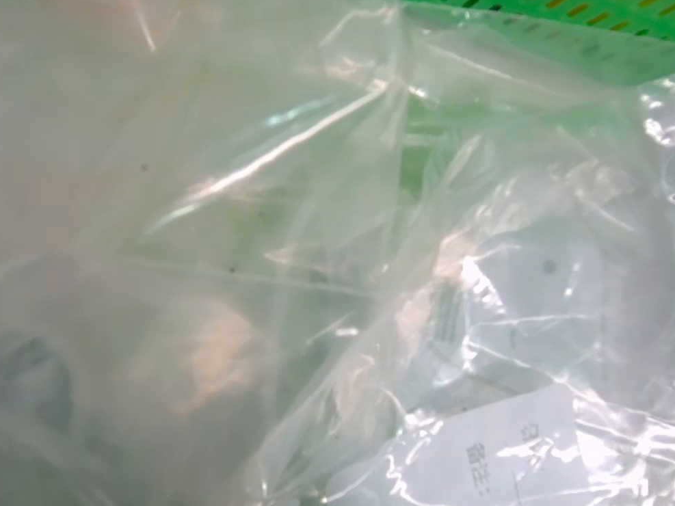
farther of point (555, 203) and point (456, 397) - Point (555, 203)
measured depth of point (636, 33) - 145mm
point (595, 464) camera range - 133mm
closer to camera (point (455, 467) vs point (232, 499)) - Point (232, 499)
